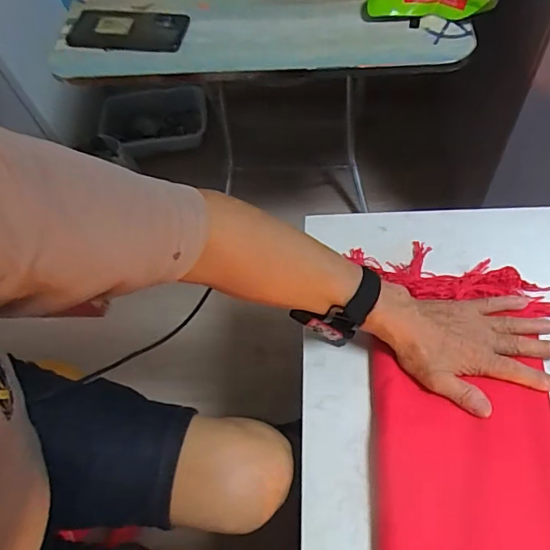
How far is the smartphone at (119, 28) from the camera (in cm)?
64.4
